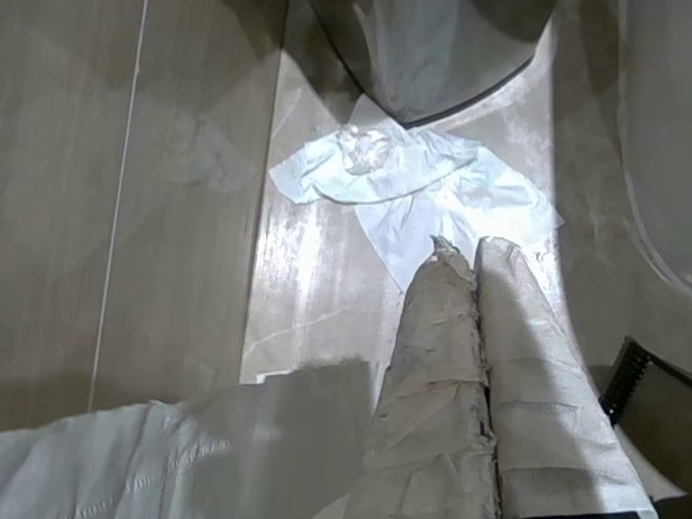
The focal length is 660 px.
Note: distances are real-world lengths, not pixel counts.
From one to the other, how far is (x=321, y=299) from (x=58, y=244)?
1.064 feet

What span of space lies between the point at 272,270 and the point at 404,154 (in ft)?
0.543

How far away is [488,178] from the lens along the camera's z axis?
2.049 ft

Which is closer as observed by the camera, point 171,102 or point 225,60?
point 171,102

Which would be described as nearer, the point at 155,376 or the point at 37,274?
the point at 37,274

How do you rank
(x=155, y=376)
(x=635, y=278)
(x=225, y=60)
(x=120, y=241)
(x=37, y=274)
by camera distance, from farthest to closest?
(x=635, y=278) → (x=225, y=60) → (x=155, y=376) → (x=120, y=241) → (x=37, y=274)

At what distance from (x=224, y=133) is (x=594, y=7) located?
398 millimetres

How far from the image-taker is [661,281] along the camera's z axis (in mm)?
613

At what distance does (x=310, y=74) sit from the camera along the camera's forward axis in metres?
0.659

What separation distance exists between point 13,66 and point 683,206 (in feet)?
1.663

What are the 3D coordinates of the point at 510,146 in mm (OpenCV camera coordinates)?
(162, -110, 636)

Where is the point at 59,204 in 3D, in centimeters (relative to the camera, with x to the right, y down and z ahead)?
(-13.0, -2.5, 31.6)

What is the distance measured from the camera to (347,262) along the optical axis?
2.047 ft

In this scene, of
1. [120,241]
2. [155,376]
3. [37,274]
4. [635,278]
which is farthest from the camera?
[635,278]

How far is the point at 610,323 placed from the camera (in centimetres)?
61.1

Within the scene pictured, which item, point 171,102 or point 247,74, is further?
point 247,74

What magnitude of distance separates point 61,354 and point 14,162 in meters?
0.100

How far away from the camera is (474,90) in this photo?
1.959 feet

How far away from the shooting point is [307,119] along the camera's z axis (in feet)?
2.132

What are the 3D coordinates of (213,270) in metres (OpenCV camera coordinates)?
(-0.102, 0.009, 0.525)

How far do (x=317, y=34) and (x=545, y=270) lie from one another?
0.322 m

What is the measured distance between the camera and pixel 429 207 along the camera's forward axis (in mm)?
620

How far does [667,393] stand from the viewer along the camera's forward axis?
0.598 m
